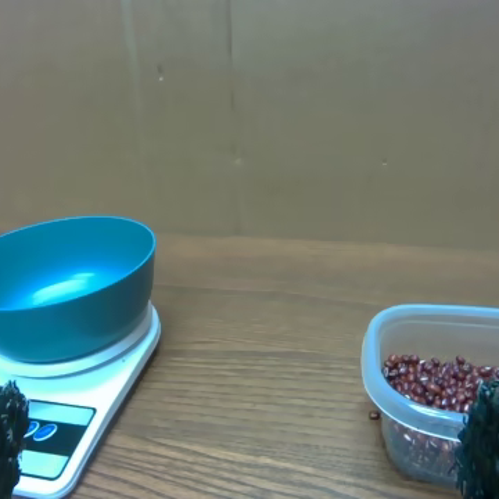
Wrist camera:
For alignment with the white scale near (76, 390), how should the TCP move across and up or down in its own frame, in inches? Shift 5.2 inches left and 6.6 inches down.
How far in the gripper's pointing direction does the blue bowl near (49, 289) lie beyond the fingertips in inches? Looks like 12.2 inches.
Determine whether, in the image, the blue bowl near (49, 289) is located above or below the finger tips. In the image, the blue bowl near (49, 289) is above the finger tips.
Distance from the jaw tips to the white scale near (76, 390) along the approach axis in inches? Something like 7.5 inches.
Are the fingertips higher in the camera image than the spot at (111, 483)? Yes.
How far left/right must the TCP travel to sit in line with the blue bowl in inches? 7.8 inches left, more or less.
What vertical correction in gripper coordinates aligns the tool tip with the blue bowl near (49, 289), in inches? You'd move 5.8 inches down.
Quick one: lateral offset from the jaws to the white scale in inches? For the white scale: 5.2 inches left.
